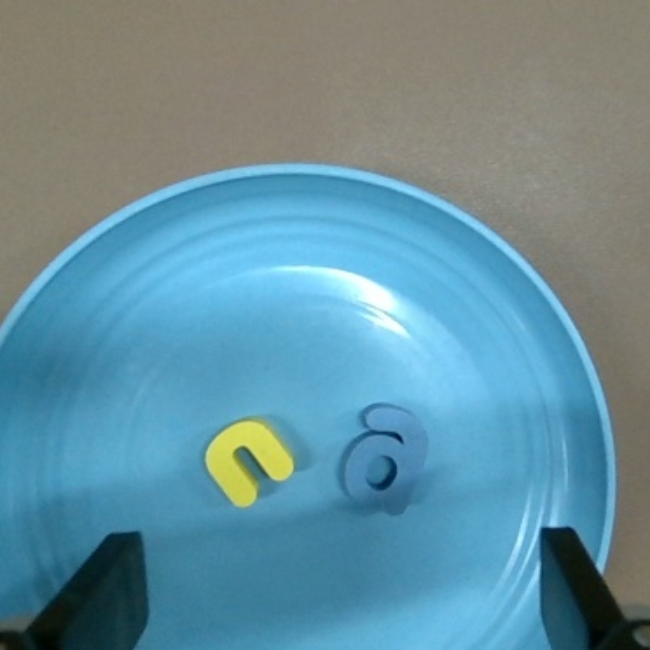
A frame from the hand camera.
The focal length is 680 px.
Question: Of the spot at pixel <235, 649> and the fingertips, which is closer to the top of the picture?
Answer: The fingertips.

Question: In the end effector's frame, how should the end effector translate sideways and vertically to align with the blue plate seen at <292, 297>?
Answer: 20 millimeters to the left / 51 millimeters up.

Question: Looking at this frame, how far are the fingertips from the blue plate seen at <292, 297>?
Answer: Approx. 83 millimeters.

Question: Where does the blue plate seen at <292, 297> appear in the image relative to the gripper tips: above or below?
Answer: Above.

